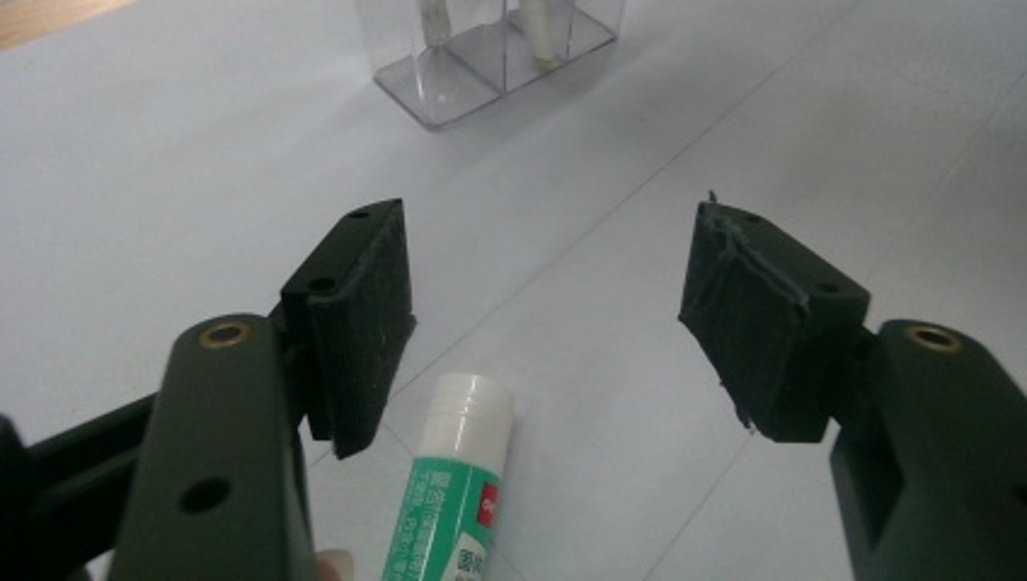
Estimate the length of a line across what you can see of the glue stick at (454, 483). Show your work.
Actual size: about 2.3 cm
Opposite edges: (413, 473), (498, 494)
Size in the image = sqrt((498 - 413)^2 + (494 - 473)^2) = 88 px
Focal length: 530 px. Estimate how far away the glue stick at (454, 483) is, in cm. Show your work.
Distance from the camera = focal length * actual size / size in the image = 530 * 2.3 / 88 = 13.9 cm
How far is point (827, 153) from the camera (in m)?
0.239
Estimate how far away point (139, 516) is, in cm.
5.0
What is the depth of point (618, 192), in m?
0.225
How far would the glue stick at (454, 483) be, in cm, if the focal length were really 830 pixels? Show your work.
Distance from the camera = focal length * actual size / size in the image = 830 * 2.3 / 88 = 21.7 cm
